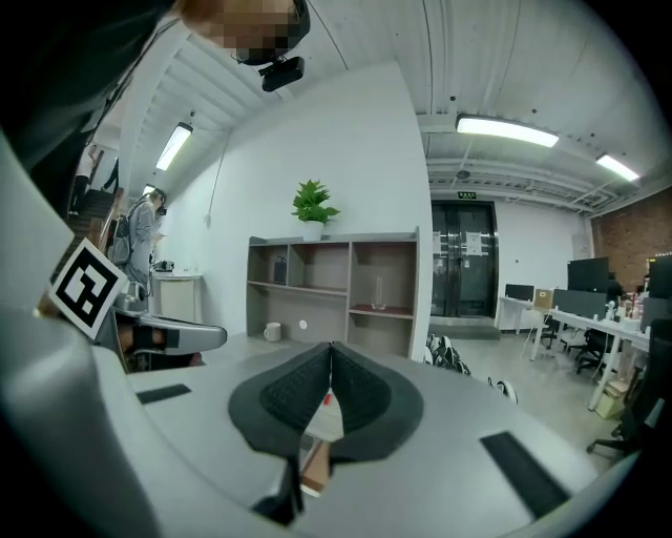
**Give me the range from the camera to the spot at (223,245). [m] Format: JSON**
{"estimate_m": 1.23}

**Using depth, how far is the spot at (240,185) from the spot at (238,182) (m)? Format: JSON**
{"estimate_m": 0.07}

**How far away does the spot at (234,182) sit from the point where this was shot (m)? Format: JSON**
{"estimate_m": 1.23}

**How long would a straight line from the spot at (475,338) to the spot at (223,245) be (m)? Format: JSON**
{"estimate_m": 3.93}

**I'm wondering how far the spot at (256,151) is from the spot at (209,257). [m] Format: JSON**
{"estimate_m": 1.10}

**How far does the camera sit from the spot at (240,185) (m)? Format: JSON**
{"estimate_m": 1.17}

